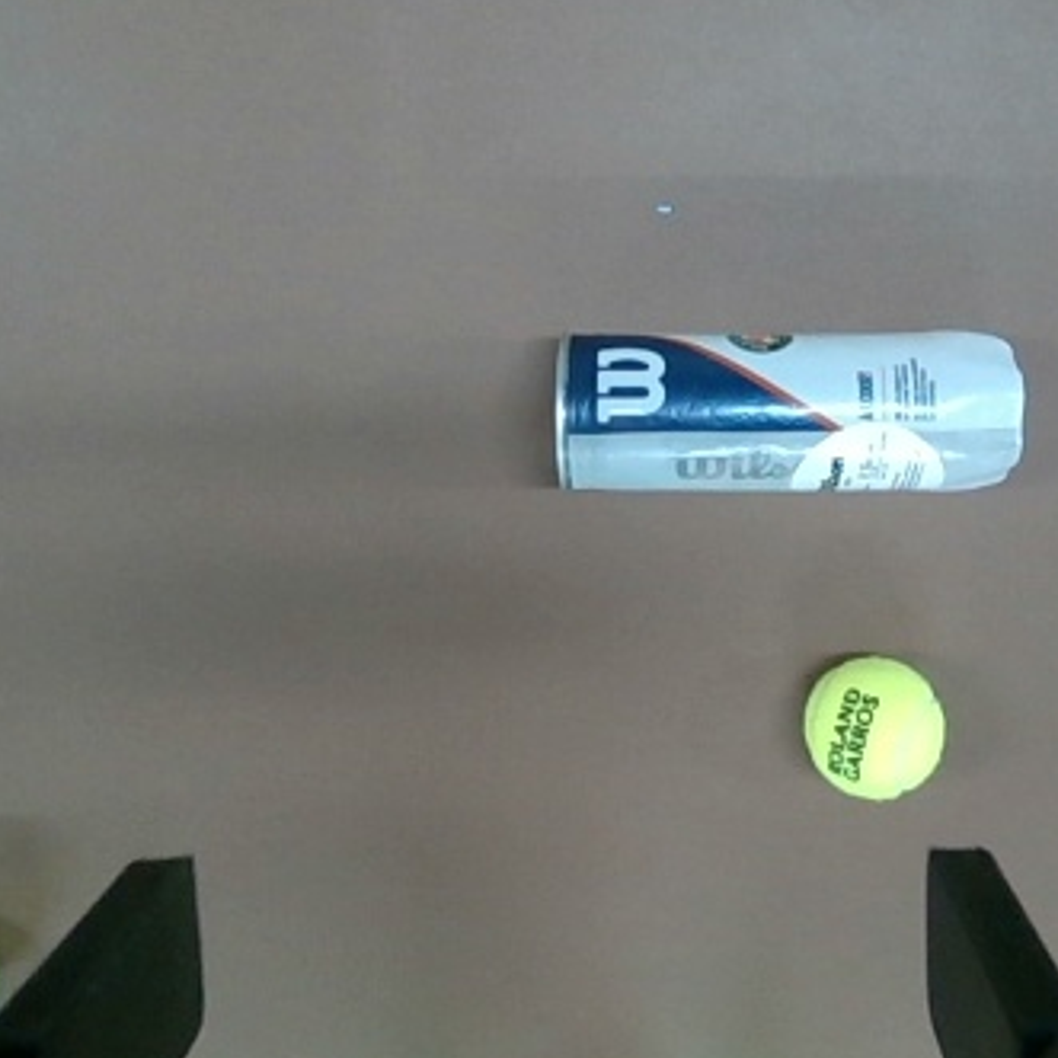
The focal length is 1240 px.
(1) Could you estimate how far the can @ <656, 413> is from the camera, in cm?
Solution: Estimated at 55.0 cm.
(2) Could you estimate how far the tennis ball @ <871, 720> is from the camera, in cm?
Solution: Estimated at 59.2 cm.
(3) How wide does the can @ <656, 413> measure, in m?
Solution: Looks like 0.070 m.
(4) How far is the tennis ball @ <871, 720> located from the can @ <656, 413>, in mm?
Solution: roughly 184 mm
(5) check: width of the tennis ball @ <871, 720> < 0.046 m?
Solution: no
